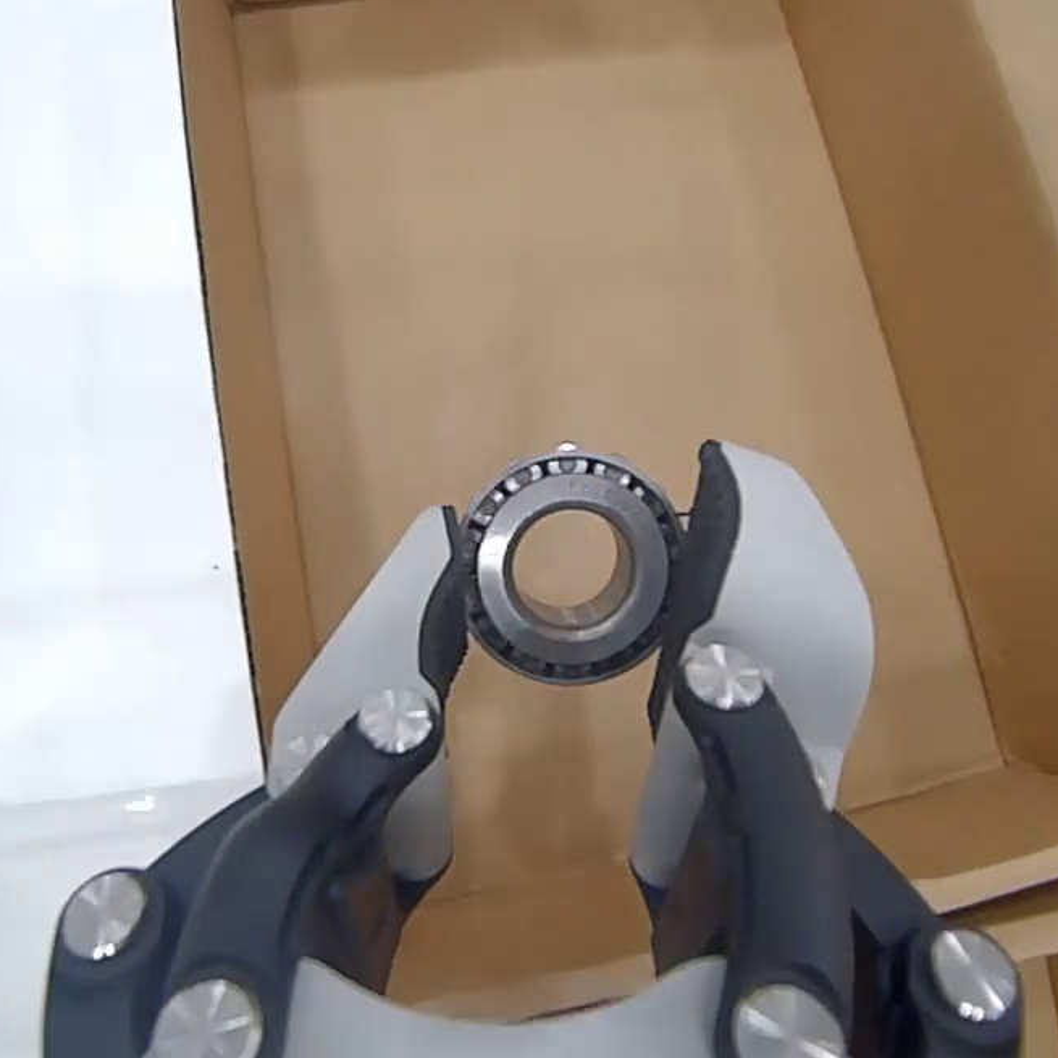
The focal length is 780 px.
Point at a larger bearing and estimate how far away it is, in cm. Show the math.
Location: (604, 633)
Opposite edges: (544, 678), (587, 453)
Size in pixels = sqrt((587 - 544)^2 + (678 - 453)^2) = 229 px
Physical size ≈ 3.7 cm
Depth = focal length * physical size / size in pixels = 780 * 3.7 / 229 = 12.6 cm
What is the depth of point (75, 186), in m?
0.250
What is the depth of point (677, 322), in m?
0.250
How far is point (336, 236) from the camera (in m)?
0.248
